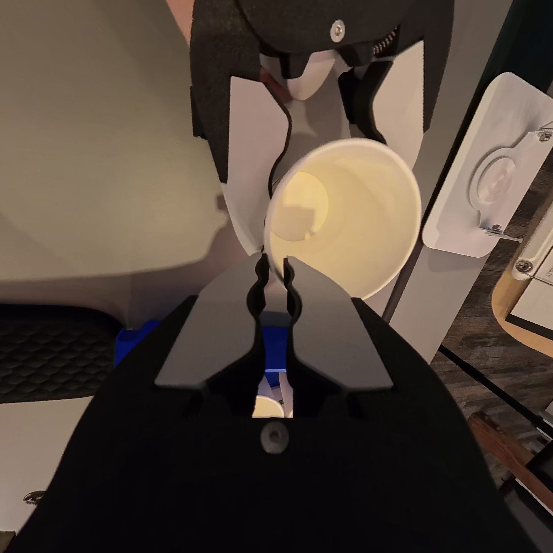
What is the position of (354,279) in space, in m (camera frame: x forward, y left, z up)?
(0.162, -0.054, -0.002)

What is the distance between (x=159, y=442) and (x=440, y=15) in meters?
0.173

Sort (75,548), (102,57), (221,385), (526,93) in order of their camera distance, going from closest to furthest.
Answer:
(75,548) → (221,385) → (102,57) → (526,93)

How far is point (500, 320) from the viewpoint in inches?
10.11

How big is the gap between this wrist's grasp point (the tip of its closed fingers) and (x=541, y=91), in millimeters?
462

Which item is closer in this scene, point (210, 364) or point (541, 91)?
point (210, 364)

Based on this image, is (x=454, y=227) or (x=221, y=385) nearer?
(x=221, y=385)

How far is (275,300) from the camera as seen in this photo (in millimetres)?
335

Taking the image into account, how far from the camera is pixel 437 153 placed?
30.9cm

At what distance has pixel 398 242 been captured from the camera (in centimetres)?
14.5

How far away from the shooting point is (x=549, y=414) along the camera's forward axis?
8.955 feet

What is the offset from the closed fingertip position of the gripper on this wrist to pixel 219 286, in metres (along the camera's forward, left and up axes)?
(-0.044, 0.024, -0.014)

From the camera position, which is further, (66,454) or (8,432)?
(8,432)

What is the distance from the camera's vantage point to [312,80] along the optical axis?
0.384 ft

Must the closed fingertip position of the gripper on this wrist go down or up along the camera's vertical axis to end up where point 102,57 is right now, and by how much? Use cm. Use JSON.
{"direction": "up", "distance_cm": 17.4}

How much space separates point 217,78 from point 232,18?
0.67 inches

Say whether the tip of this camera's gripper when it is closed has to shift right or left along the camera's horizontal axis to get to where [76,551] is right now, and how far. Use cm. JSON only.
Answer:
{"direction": "left", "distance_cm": 3.0}

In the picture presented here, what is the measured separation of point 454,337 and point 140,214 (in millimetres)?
2127

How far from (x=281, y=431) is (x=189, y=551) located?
0.074ft

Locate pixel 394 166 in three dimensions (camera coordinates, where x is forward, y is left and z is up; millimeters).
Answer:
(117, -59, 56)

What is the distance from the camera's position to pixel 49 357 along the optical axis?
26.5cm

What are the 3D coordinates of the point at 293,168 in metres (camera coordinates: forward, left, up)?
(0.108, -0.008, 0.050)

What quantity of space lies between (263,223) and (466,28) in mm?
353

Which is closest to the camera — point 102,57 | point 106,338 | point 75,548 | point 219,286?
point 75,548

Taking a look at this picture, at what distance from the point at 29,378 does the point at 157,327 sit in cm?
32.3

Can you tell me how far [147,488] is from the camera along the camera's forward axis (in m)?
0.041

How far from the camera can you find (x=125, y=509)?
3.9 centimetres
